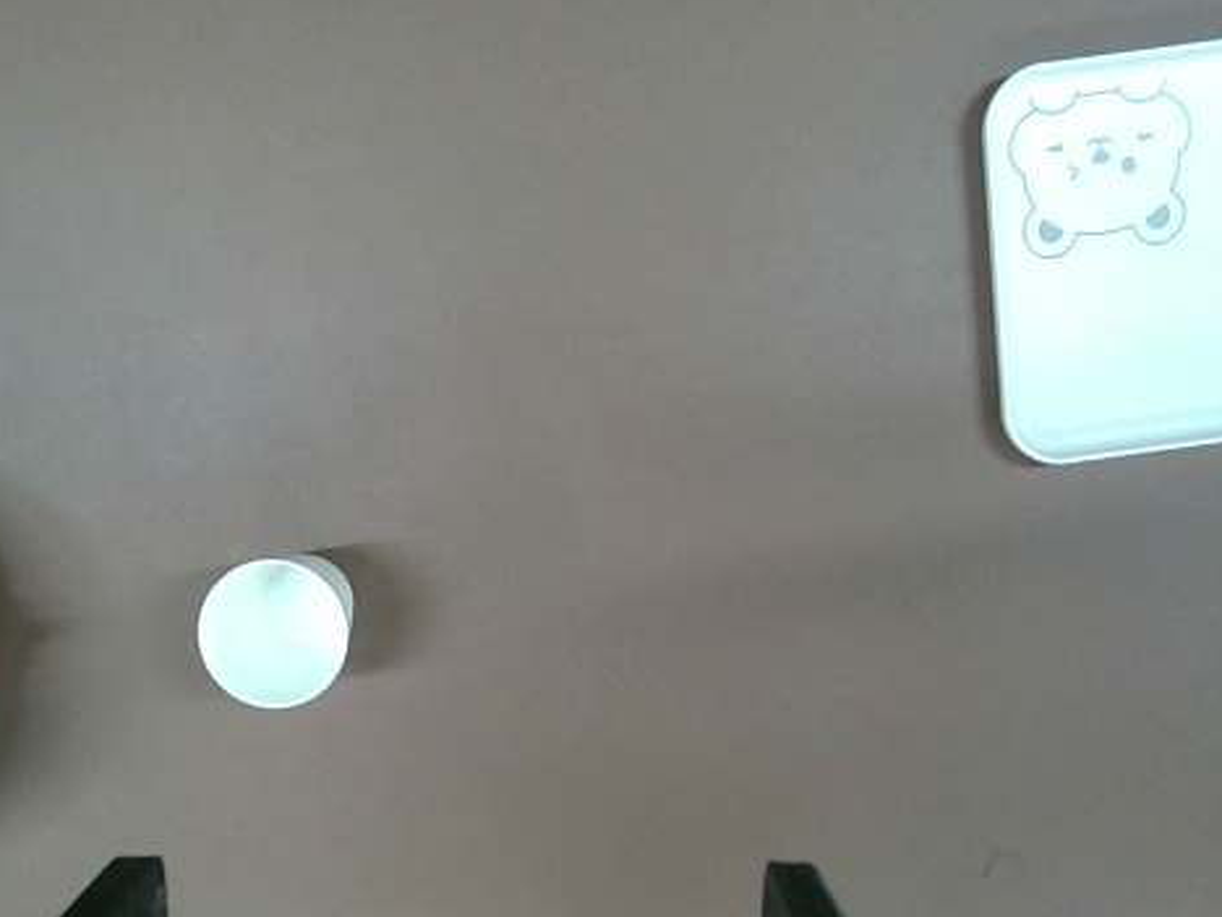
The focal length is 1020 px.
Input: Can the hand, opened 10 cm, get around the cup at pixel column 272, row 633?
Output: yes
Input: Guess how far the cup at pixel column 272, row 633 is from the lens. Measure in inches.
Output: About 20.1 in.
